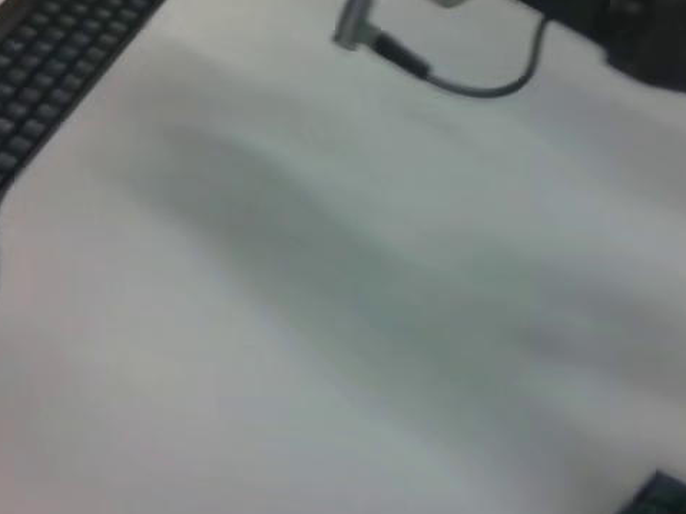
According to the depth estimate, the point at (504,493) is 320 millimeters from the camera.
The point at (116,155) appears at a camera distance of 397 millimeters.
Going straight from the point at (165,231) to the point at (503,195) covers 160 millimeters.
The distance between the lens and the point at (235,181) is 398 millimeters.
